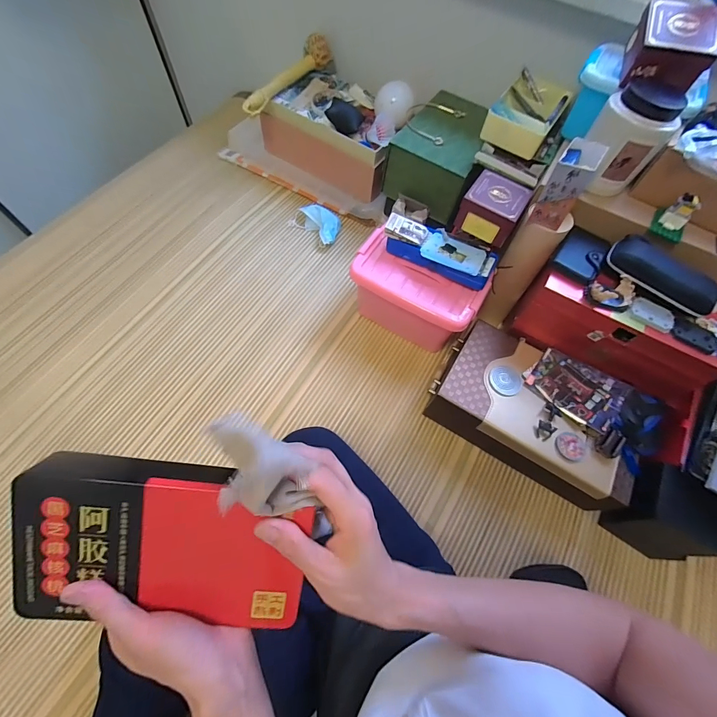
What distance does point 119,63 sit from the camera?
1162mm

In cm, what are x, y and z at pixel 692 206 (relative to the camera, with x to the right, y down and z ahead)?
(50.6, -23.0, 52.7)

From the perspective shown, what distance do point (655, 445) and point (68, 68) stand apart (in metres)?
1.819

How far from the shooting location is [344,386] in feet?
2.401

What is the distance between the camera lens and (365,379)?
0.739 meters

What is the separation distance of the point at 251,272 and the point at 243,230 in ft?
0.442

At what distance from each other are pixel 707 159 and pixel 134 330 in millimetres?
1065

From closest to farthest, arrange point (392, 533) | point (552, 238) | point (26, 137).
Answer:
1. point (392, 533)
2. point (552, 238)
3. point (26, 137)

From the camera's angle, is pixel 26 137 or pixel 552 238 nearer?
pixel 552 238

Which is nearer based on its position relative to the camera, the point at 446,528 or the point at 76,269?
the point at 446,528

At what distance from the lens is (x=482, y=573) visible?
0.621 meters

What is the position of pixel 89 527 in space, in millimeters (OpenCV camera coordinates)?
(-186, 117, 240)

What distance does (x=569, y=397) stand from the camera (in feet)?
2.008

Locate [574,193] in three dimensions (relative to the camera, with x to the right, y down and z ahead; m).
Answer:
(0.322, -0.246, 0.519)

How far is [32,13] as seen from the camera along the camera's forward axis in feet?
3.169

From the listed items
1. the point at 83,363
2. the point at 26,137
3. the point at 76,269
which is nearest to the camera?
the point at 83,363

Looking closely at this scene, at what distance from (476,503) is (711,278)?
1.739 feet

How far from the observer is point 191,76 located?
1.228 meters

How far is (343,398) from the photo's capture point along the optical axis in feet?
2.369

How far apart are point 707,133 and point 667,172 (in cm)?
6.0

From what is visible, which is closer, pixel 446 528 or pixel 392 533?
pixel 392 533

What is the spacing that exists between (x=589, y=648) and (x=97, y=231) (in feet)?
3.877

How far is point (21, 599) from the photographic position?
9.75 inches
